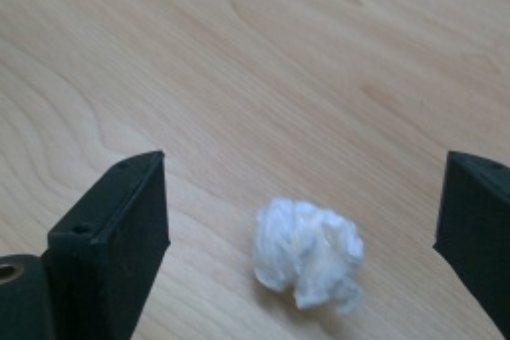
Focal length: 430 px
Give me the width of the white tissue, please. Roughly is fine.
About 36 millimetres.
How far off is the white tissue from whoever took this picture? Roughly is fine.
About 145 millimetres.
